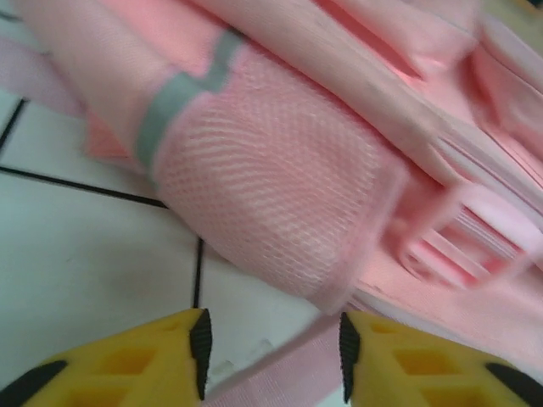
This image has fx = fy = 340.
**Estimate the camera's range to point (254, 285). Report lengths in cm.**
18.2 centimetres.

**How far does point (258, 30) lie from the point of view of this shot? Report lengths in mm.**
130 millimetres.

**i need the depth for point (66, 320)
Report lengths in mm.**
135 millimetres.

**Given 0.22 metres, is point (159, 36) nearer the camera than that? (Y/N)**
Y.

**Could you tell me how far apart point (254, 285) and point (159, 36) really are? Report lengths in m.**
0.126 metres.

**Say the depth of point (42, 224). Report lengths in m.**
0.147 metres.

